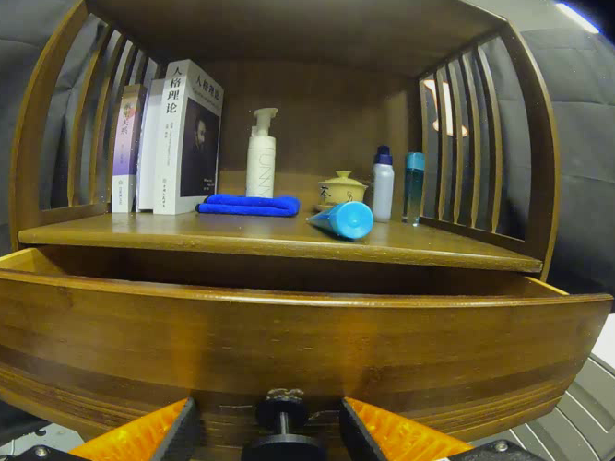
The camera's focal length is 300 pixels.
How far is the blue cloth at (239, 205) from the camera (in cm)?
42.3
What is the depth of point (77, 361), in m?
0.144
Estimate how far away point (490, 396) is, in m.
0.144
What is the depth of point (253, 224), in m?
0.315
